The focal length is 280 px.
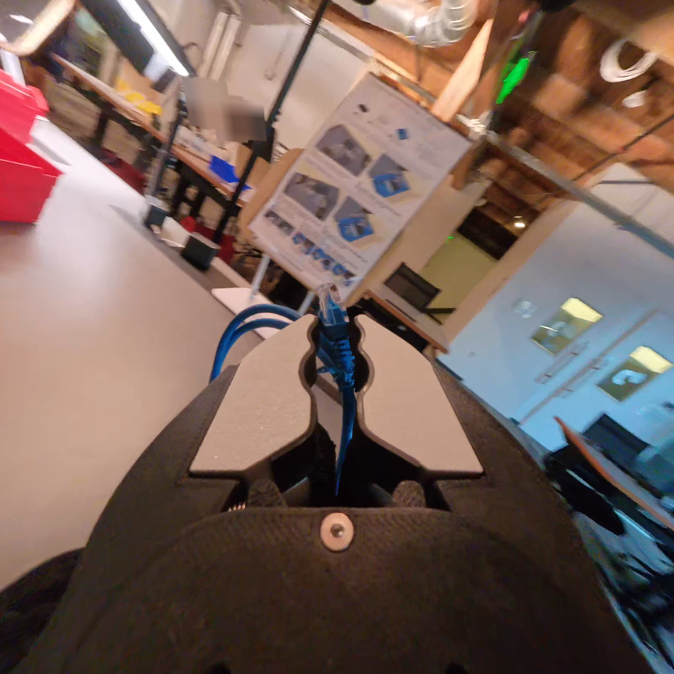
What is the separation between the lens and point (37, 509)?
0.224 meters

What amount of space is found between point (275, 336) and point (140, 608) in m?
0.079

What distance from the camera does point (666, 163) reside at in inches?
117.25

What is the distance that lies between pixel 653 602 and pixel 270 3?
8.111 meters

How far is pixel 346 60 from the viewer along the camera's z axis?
4168mm

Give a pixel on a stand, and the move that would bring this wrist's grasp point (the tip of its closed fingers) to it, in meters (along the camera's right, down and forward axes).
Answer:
(359,190), offset (0.050, -0.311, 0.469)

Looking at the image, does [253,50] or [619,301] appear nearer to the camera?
[619,301]

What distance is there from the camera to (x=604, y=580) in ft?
7.281

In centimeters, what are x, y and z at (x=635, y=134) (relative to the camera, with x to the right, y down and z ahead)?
(315.7, -214.1, 298.6)

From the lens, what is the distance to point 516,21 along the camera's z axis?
2.044 m

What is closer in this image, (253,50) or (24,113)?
(24,113)

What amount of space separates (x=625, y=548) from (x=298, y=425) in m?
4.681

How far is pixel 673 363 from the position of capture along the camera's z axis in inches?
149.77

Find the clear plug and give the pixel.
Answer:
(328, 293)

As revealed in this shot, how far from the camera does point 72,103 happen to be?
3.517 meters

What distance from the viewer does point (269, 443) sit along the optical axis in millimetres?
69

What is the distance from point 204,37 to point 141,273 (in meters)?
6.354

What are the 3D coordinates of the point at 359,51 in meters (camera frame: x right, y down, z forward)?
(0.316, -4.054, 4.014)

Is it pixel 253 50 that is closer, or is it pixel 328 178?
pixel 328 178
